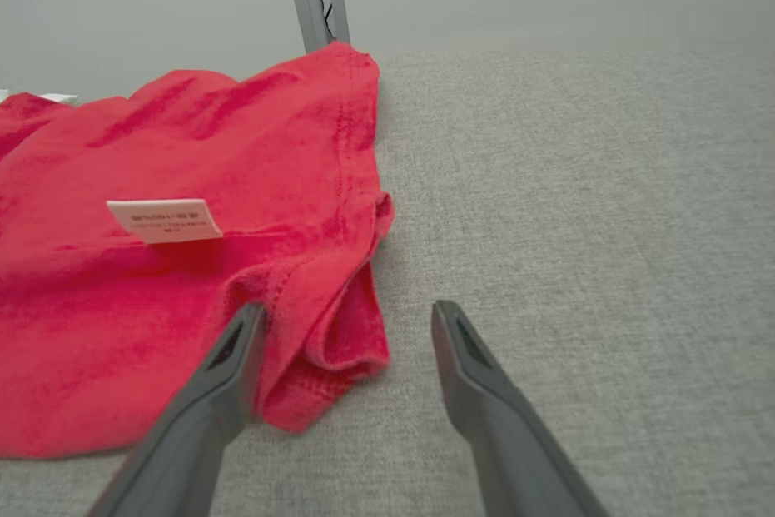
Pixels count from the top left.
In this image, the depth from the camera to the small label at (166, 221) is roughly 5.0 in.
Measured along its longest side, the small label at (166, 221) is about 1.1 in.
